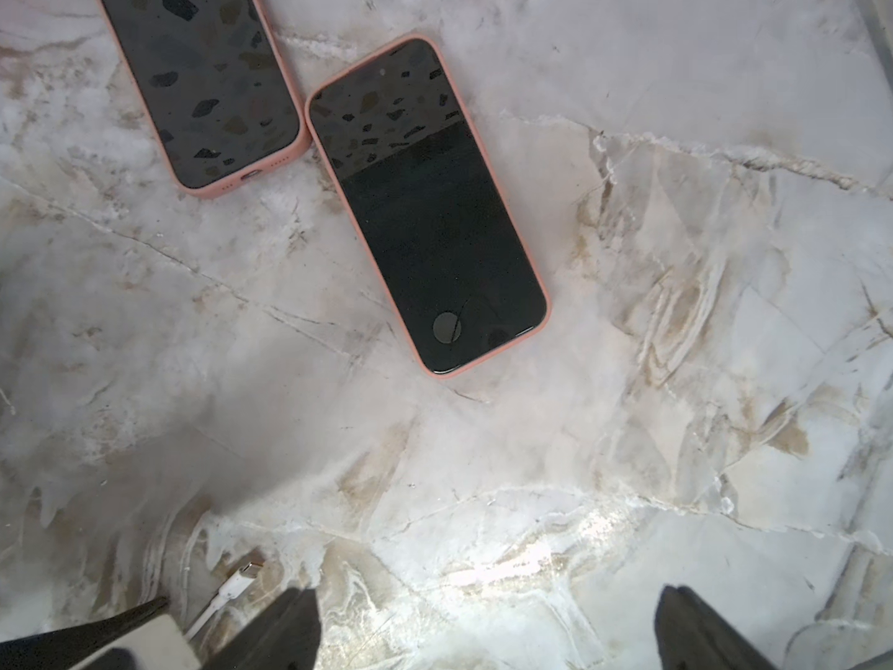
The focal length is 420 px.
Q: gripper pushed 8.6 centimetres where it points... still short of the pink-cased phone @ (409, 37)?
A: Yes.
Q: If I want the fingers aimed exactly at the pink-cased phone @ (409, 37), how do I shift them without going forward in cm? Round it.
A: Move the gripper 4 centimetres left and 13 centimetres up.
